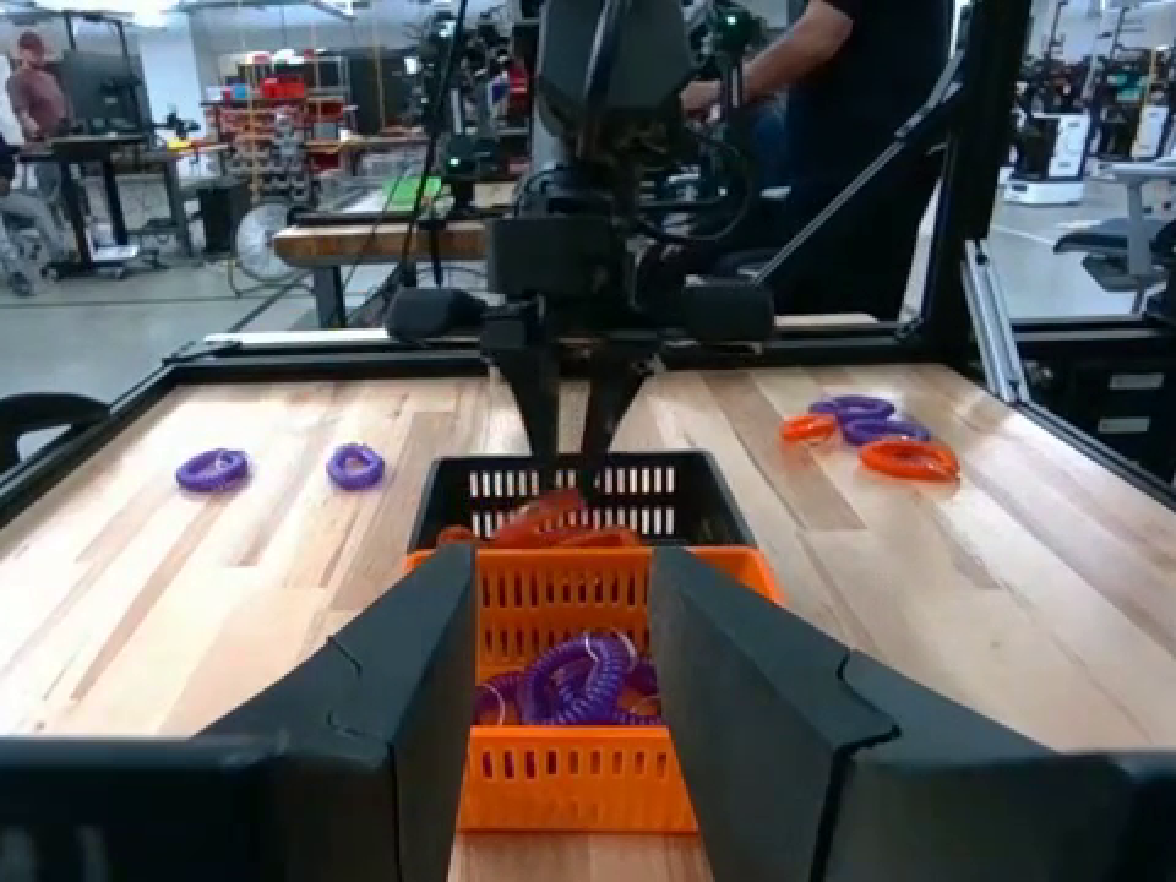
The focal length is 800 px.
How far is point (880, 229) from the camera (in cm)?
90.5
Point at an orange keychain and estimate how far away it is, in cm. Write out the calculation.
Position in the image: (905, 456)
Edge pixels: (861, 459), (956, 459)
Span in the image = 956 - 861 = 95 px
Actual span ≈ 6.4 cm
Depth = focal length · actual span / span in the image = 800 · 6.4 / 95 = 53.9 cm
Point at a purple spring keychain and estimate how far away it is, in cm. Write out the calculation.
Position in the image: (214, 469)
Edge pixels: (177, 470), (246, 470)
Span in the image = 246 - 177 = 69 px
Actual span ≈ 5.0 cm
Depth = focal length · actual span / span in the image = 800 · 5.0 / 69 = 58.0 cm
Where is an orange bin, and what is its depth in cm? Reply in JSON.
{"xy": [557, 775], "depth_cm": 26.8}
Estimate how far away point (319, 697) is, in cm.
6.4
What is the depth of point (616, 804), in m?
0.272
